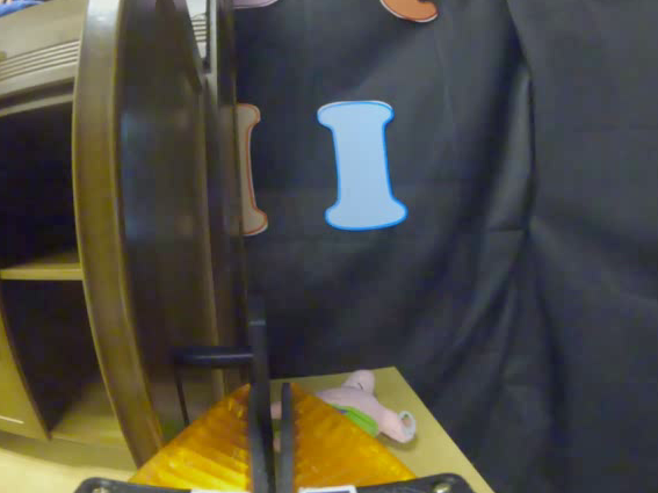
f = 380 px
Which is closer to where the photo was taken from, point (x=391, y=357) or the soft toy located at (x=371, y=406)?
The soft toy located at (x=371, y=406).
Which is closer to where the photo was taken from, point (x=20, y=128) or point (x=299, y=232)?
Point (x=20, y=128).
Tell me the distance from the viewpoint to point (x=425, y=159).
30.6 in.
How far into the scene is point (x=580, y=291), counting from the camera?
27.8 in.
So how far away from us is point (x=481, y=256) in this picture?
33.2 in.
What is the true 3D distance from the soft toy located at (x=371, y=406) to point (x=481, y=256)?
20.0 in.
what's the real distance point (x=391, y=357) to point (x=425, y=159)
20.4 in.
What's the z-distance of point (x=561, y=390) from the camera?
29.5 in.
